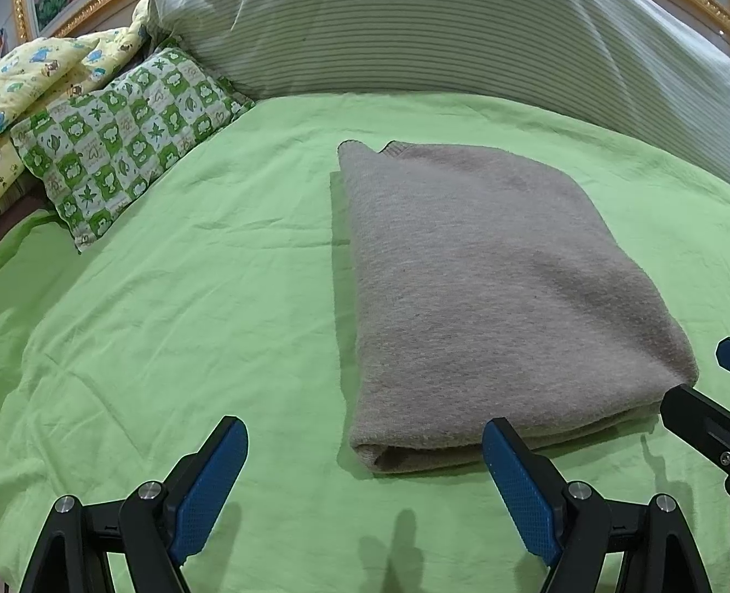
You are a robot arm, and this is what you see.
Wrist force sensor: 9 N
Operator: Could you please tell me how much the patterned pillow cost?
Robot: Sorry, the photo can't show that.
Operator: What's the distance to the green checked pillow at column 125, row 136 from the camera position in cm? Number only.
Robot: 35.7
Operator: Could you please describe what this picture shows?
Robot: A folded greyish-brown cloth item lies on a light green sheet, with black and blue gripper fingers in the foreground and a patterned pillow and other bedding behind.
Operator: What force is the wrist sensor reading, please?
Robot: 9 N
Operator: I want to know how far the green checked pillow at column 125, row 136 is from the point at column 503, row 300. [cm] Number only.
Robot: 51.9
